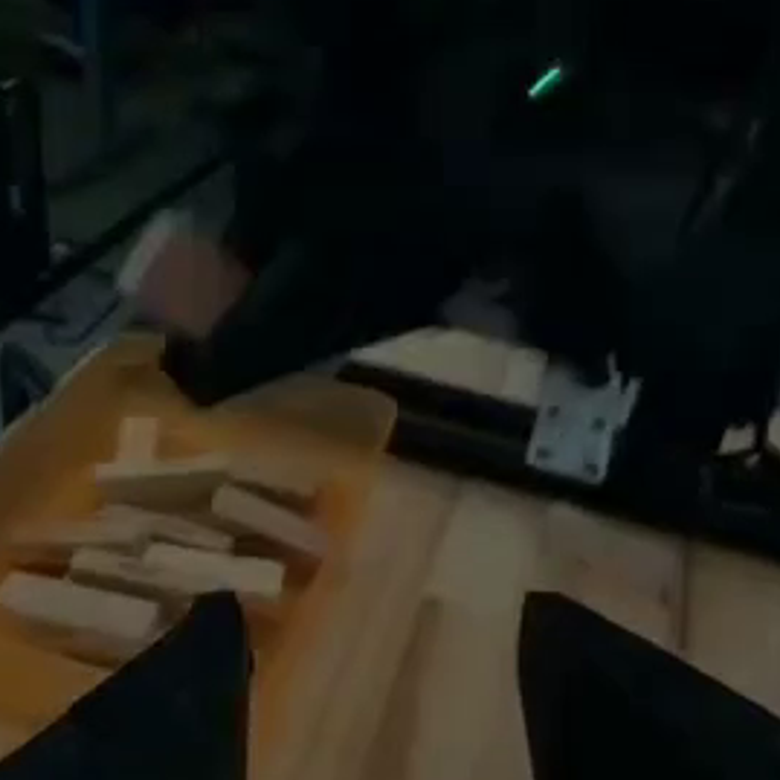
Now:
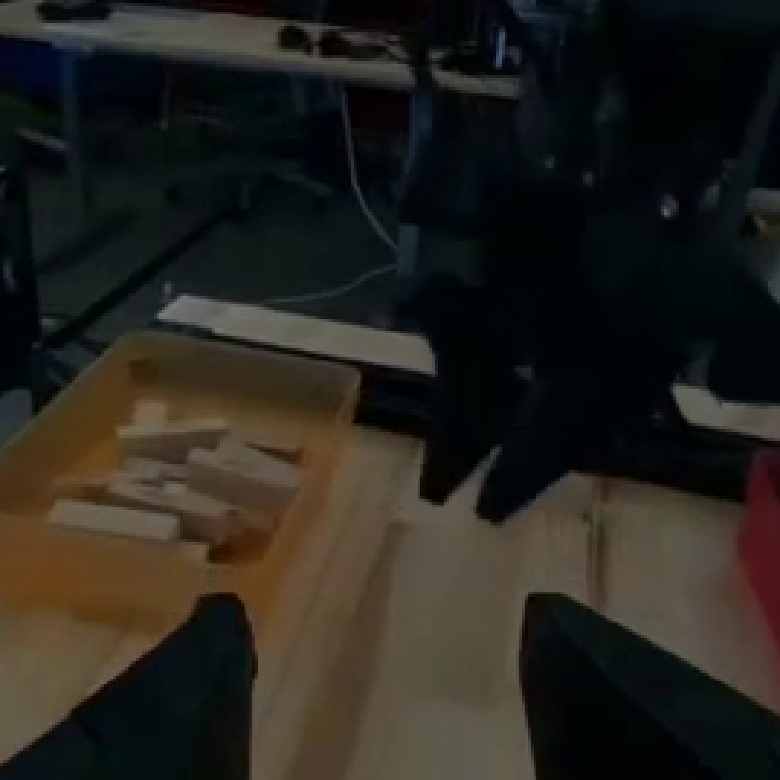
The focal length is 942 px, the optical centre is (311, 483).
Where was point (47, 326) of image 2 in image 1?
[58, 253]
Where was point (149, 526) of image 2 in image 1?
[120, 616]
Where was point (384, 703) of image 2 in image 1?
out of view
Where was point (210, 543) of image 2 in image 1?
hidden
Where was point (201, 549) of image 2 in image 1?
hidden
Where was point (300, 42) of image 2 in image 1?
out of view
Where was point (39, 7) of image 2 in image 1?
out of view
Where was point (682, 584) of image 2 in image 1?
out of view
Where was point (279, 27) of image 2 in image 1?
out of view
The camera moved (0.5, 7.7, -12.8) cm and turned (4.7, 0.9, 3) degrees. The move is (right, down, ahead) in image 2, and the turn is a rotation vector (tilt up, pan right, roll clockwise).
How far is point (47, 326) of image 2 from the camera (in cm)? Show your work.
Match in image 1: (58, 253)
Lens distortion: small
Corrected for the turn = (58, 253) rotated by (-4.7, -0.9, -3) degrees = (37, 346)
Parallax in y = 346 - 326 = 20 px
Pixels from centre = 346 - 483 = -137 px
Depth = (focal length × move down - pixels from centre × move ahead) / parallax = (942 × 7.7 - (-137) × (-12.8)) / 20 = (7253.4 - 1753.6) / 20 = 5499.8 / 20 = 275.0 cm
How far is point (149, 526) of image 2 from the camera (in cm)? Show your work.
Match in image 1: (120, 616)
Lens distortion: small
Corrected for the turn = (120, 616) rotated by (-4.7, -0.9, -3) degrees = (111, 707)
Parallax in y = 707 - 526 = 181 px
Pixels from centre = 707 - 483 = 224 px
Depth = (focal length × move down - pixels from centre × move ahead) / parallax = (942 × 7.7 - 224 × (-12.8)) / 181 = (7253.4 - (-2867.2)) / 181 = 10120.6 / 181 = 55.9 cm
